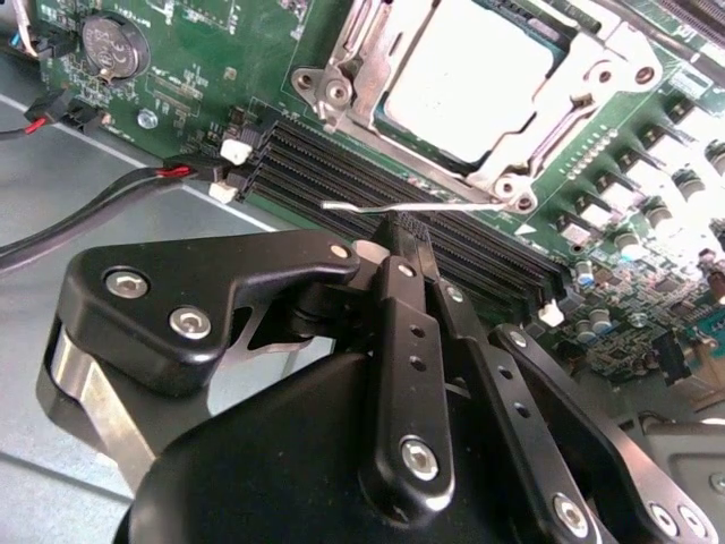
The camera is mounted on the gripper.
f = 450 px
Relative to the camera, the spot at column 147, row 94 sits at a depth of 17.3 cm.
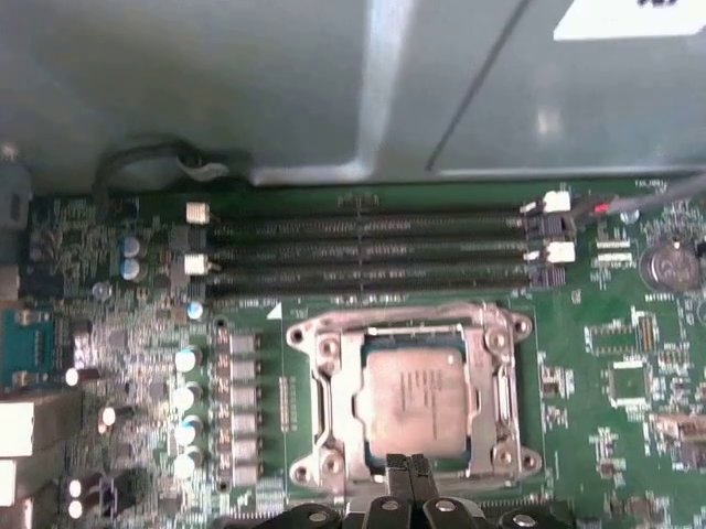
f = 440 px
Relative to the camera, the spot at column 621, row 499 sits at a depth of 17.9 cm.
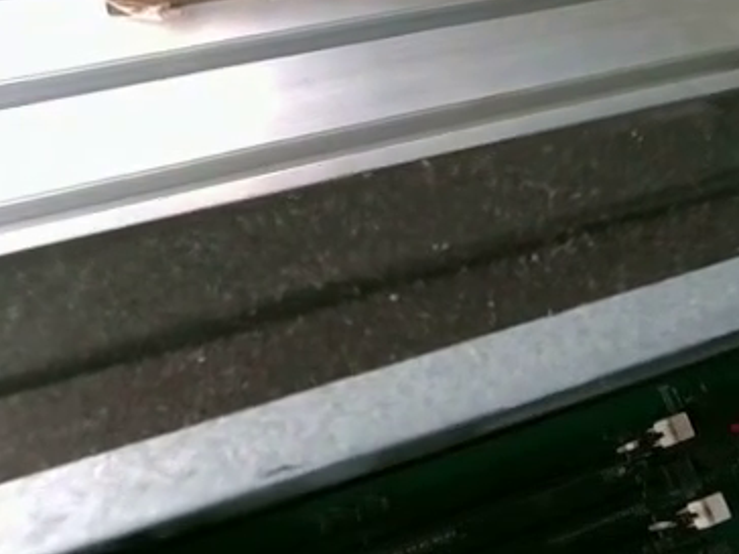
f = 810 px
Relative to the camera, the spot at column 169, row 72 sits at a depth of 25.6 cm.
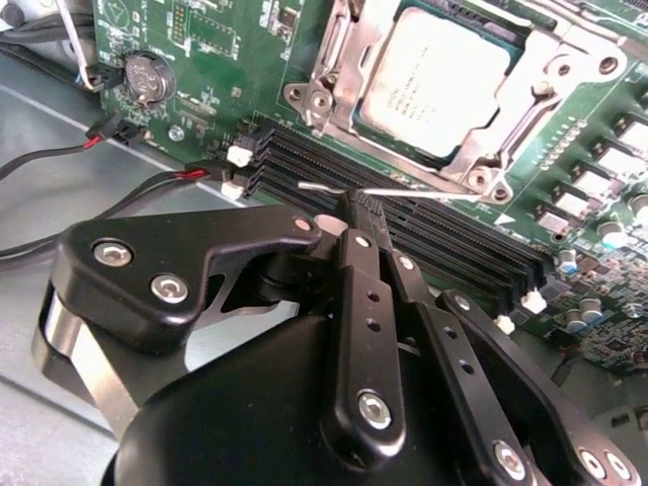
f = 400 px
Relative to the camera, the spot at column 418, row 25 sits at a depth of 12.9 cm.
